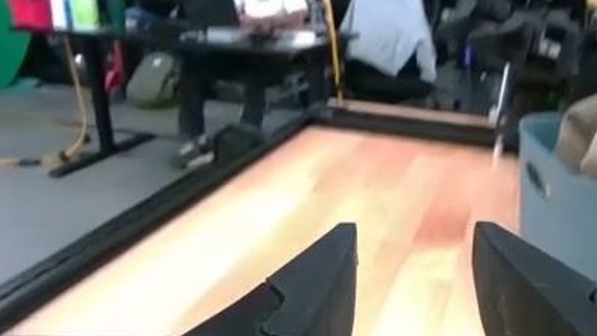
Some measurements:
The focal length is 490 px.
Q: So how far away from us is the spot at pixel (83, 143) in this picture in m?
A: ~3.43 m
Q: Tell me how far into the scene the spot at pixel (89, 72) sits, measured from the camera. In m, please.
A: ~3.05 m
Q: Which is nearer to the camera, would you say: the spot at pixel (59, 131) or the spot at pixel (77, 174)?
A: The spot at pixel (77, 174)
Q: Depth-wise, the spot at pixel (567, 233) or the spot at pixel (437, 72): which comes first?
A: The spot at pixel (567, 233)
Q: Along the viewing direction, how far away is the spot at pixel (386, 60) in m?
A: ~3.19 m
